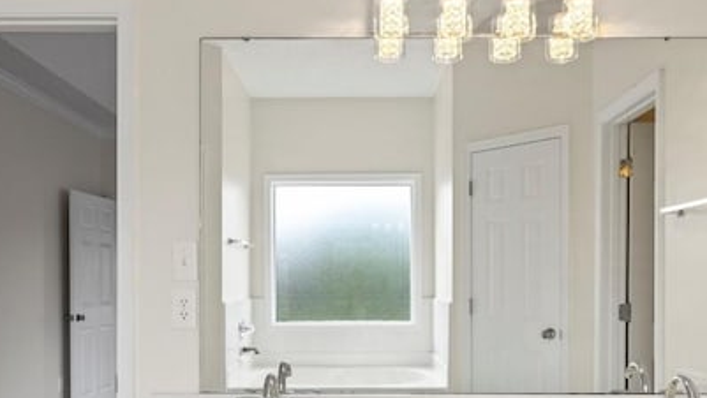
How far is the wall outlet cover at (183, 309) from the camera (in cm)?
225.0
